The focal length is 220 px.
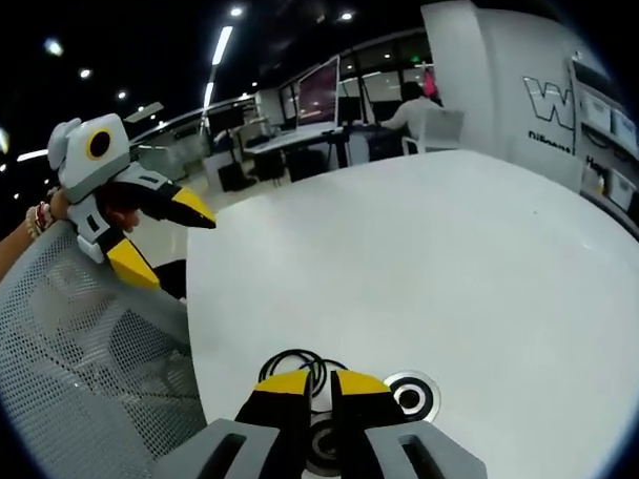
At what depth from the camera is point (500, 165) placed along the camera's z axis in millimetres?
641

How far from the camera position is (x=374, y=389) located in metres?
0.075

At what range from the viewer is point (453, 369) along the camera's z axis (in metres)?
0.121

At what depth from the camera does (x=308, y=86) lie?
0.688 metres

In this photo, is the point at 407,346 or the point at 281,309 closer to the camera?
the point at 407,346

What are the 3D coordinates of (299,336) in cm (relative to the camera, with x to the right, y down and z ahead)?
(-1.7, 8.1, 17.2)

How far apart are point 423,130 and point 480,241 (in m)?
1.648

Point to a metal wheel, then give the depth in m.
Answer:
(413, 394), 0.099 m

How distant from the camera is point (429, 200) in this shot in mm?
374

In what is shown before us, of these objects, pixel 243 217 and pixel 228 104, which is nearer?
pixel 243 217

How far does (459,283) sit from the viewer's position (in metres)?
0.193

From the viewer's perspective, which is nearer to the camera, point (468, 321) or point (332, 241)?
point (468, 321)

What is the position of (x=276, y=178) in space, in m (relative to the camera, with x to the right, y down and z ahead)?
(-0.655, -0.957, 3.318)

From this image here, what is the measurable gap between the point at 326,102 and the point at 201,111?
495.5 centimetres

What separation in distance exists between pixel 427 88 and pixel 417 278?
239.5 centimetres

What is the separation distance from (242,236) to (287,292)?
16.5cm

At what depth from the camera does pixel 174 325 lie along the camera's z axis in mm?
211

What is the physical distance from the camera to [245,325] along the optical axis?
0.623 ft
